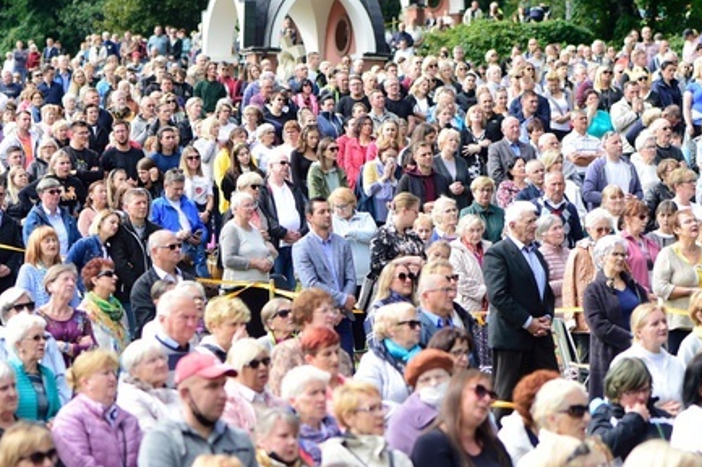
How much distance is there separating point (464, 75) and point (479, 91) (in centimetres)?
394

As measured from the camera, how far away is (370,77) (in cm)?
2565

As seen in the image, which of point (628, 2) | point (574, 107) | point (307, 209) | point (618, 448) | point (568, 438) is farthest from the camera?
point (628, 2)

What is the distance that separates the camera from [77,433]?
9.15m

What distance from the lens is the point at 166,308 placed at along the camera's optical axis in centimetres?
1095

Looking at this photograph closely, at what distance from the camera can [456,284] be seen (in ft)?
44.3

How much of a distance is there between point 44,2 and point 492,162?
46282 millimetres

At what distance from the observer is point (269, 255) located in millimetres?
15479

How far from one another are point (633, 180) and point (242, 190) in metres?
4.28

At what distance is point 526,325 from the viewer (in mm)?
13020

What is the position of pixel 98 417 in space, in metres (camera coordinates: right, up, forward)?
(-1.17, -0.85, 9.25)

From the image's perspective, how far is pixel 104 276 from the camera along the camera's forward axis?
12.8m

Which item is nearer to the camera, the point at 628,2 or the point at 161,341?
the point at 161,341

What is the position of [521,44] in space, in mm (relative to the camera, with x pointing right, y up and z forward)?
(3549, 3940, 42284)

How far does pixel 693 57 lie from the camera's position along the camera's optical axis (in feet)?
99.7

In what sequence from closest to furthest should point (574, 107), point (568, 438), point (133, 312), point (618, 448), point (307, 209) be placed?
1. point (568, 438)
2. point (618, 448)
3. point (133, 312)
4. point (307, 209)
5. point (574, 107)

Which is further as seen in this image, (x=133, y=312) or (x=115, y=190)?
(x=115, y=190)

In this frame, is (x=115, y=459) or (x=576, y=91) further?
(x=576, y=91)

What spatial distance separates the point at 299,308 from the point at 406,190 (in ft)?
20.8

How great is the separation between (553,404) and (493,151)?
1047 centimetres

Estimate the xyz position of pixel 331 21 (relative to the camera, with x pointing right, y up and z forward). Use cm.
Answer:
(-40, 435, 4148)

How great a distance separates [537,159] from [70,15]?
46234mm

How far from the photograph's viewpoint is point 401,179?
18200 mm
